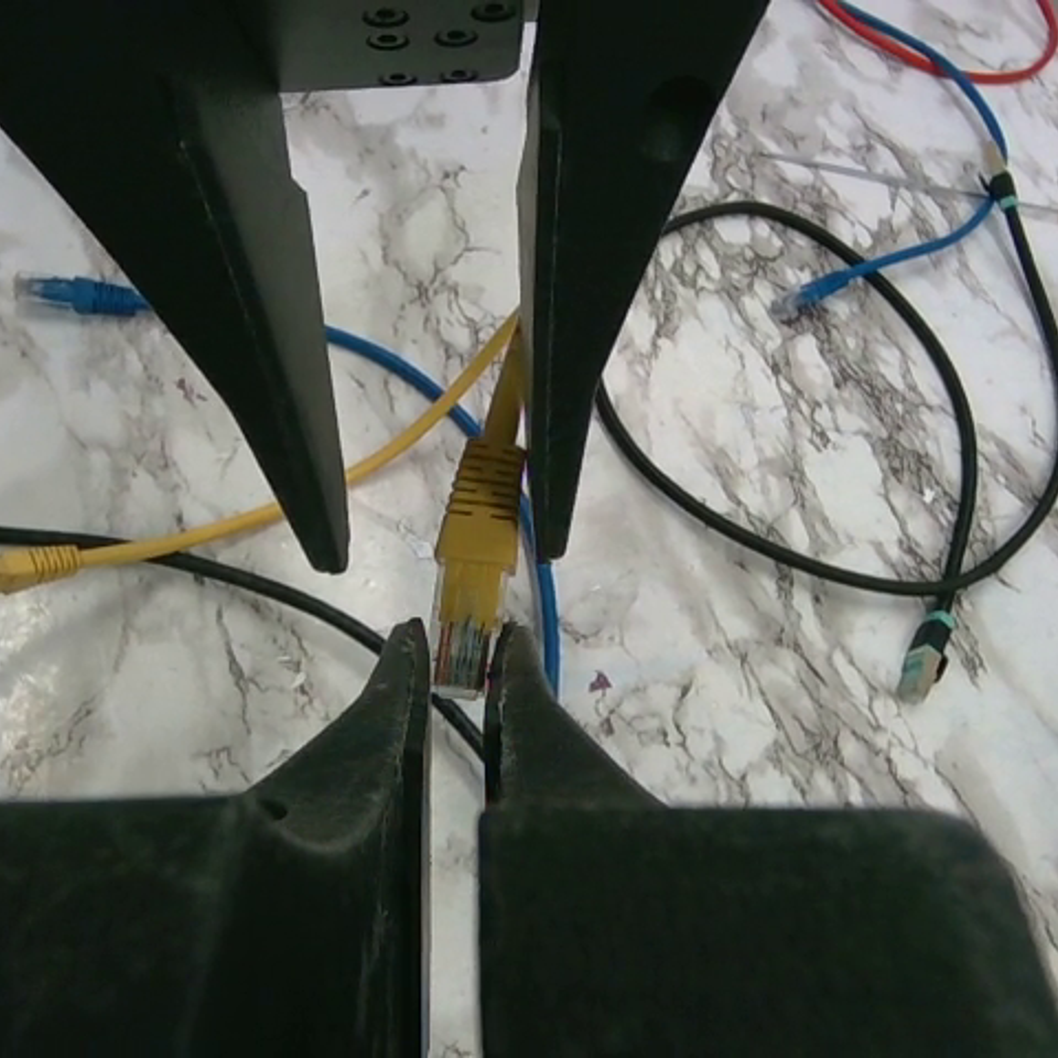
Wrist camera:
In this image, is the yellow plug at column 481, row 530 narrower than 3 cm?
a: Yes
b: No
=> a
Next: overall length of the yellow plug at column 481, row 530.
a: 4.3 cm
b: 2.8 cm
c: 6.8 cm
d: 1.8 cm
=> a
